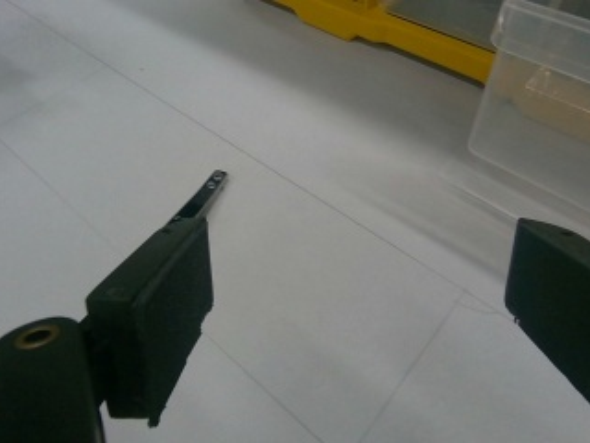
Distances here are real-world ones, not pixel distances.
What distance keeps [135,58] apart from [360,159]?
0.205 m

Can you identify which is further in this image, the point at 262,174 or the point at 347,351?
the point at 262,174

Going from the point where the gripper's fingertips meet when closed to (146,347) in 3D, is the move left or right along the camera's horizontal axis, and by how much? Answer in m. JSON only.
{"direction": "left", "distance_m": 0.041}

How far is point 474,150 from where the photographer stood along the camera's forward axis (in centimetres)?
23.5

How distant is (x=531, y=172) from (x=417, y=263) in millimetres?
93

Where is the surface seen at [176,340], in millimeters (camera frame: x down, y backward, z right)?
(23, -77, -22)

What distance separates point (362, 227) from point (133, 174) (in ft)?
0.469

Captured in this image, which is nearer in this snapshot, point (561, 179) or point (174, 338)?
point (174, 338)

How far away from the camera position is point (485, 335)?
0.575 feet

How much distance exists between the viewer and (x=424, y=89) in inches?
10.67

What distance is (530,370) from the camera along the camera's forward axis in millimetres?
165

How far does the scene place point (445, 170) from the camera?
0.752 feet

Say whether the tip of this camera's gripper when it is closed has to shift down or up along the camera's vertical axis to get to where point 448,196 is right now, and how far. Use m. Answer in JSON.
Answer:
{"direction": "up", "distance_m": 0.020}

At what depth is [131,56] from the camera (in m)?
0.325

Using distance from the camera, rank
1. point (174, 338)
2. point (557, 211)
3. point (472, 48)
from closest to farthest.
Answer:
point (174, 338) < point (557, 211) < point (472, 48)

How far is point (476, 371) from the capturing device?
6.57 inches

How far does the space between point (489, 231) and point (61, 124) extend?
11.11 inches

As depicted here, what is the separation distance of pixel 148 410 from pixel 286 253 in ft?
0.468

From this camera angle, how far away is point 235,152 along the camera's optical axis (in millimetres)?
254

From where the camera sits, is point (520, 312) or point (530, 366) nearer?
point (520, 312)

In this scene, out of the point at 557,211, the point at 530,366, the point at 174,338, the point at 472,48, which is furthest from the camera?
the point at 472,48

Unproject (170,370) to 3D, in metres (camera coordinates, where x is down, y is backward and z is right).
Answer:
(0.027, -0.075, -0.023)

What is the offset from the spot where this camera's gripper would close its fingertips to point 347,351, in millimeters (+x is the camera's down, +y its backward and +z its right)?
(52, -66, 7)

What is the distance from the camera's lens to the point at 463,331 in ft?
0.581

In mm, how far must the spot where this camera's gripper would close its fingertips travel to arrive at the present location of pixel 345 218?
107

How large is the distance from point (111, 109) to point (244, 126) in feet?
0.322

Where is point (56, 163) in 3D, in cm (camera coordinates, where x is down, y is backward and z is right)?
(-3.7, -26.2, -15.0)
